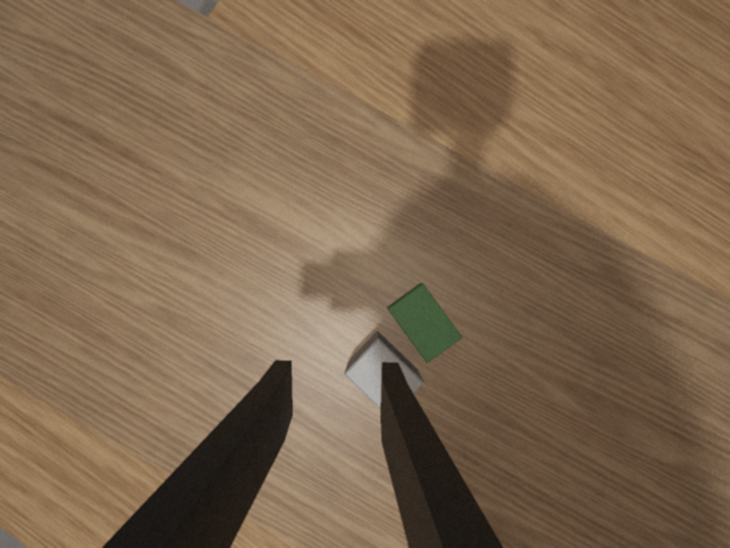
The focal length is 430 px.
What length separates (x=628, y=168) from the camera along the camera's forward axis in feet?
1.026

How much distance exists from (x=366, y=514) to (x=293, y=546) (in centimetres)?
5.9

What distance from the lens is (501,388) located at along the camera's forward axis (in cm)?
31.0

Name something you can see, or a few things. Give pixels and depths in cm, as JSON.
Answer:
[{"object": "block", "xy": [370, 367], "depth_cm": 26.8}]

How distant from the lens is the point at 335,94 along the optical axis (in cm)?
31.6

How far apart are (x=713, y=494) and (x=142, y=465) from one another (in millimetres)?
415

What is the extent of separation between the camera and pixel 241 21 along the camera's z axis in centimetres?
32.0

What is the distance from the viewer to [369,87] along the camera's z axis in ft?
1.041

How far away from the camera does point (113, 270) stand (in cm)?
31.8

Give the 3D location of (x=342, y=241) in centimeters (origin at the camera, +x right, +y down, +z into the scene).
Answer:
(-1.7, -2.4, 31.4)

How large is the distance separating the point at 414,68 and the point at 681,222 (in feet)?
0.741

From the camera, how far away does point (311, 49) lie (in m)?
0.319

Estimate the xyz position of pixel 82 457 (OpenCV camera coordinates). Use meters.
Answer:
(-0.210, 0.136, 0.318)

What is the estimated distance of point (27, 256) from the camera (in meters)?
0.319

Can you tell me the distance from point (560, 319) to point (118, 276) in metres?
0.327
